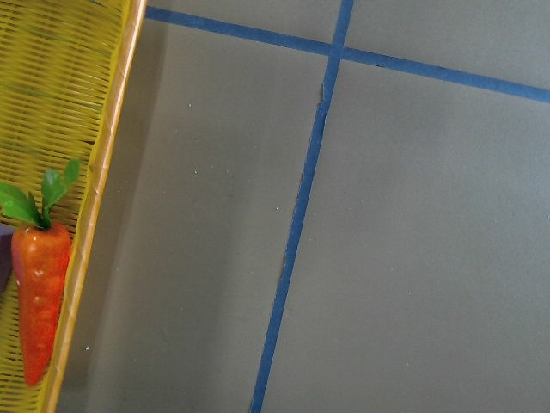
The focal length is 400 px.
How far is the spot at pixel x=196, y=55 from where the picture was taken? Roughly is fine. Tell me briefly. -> Roughly 0.33 m from the viewpoint.
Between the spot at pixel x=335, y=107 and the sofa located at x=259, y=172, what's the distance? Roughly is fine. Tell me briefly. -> I don't see any sofa in this image.
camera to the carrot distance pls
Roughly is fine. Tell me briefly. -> Approximately 0.31 m.
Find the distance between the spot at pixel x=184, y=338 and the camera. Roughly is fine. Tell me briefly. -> About 0.35 m from the camera.
